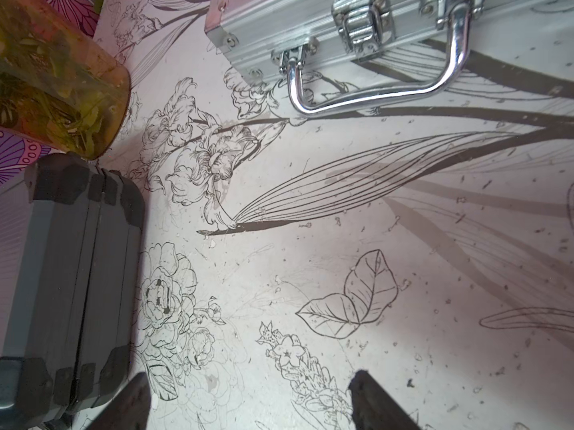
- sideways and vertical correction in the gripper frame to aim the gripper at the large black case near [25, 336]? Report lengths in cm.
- Left by 17.1 centimeters, down by 6.8 centimeters
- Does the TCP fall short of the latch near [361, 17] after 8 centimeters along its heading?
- Yep
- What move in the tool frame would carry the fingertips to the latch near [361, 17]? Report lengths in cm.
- Right by 6.4 centimeters, up by 12.4 centimeters, forward by 13.0 centimeters
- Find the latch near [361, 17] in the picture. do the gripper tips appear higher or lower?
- Lower
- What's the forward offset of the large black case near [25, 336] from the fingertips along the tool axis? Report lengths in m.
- Approximately 0.087 meters
